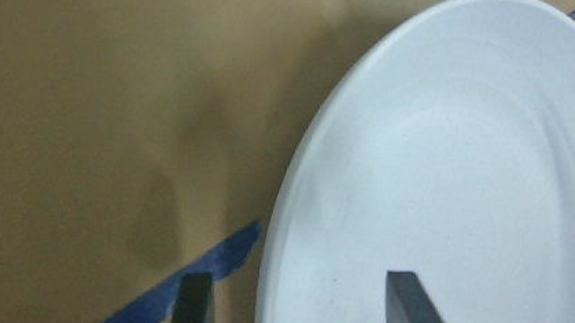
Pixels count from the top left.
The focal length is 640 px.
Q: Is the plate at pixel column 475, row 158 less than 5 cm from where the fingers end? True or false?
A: False
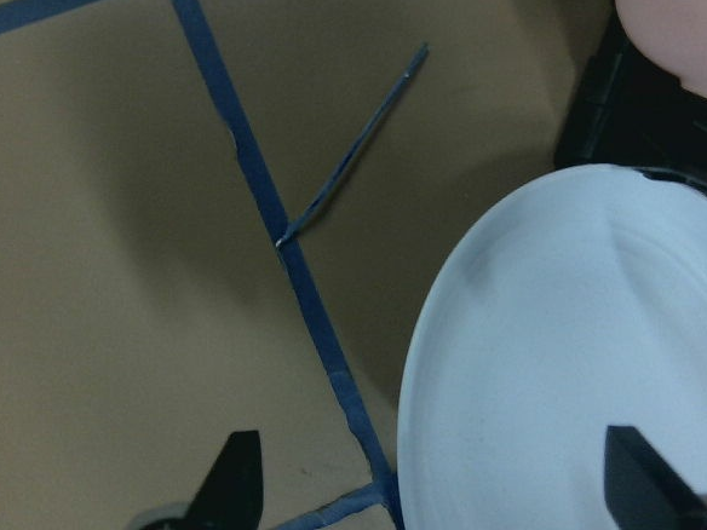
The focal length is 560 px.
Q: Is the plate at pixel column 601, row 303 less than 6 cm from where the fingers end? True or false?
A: False
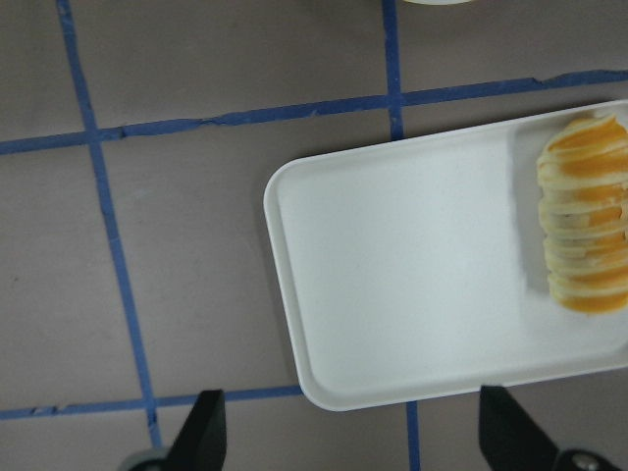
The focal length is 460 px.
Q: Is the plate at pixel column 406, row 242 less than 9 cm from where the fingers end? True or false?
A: False
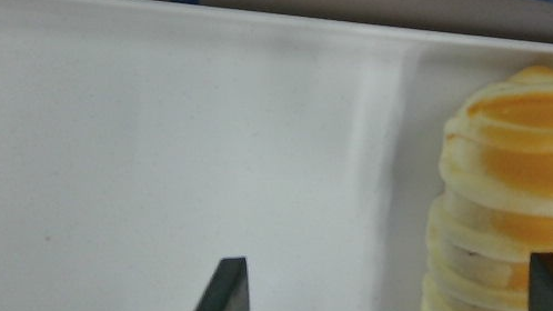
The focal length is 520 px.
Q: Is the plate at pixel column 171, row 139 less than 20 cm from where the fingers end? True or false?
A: True
